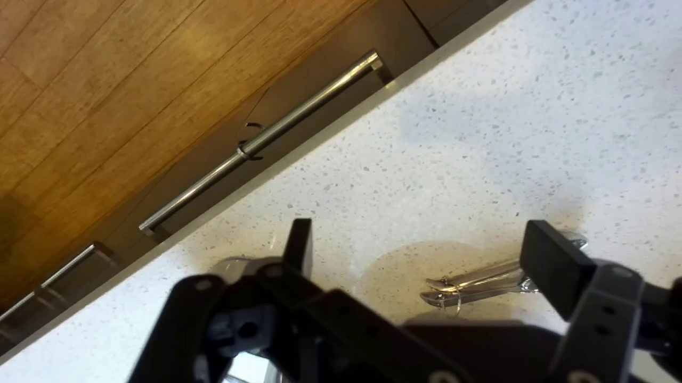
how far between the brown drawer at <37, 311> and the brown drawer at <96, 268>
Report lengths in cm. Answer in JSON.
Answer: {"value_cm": 18.5}
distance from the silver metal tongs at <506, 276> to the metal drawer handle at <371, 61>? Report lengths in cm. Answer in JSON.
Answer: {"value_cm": 23.0}
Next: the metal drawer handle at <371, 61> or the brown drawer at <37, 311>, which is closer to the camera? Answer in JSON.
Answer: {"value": "metal drawer handle"}
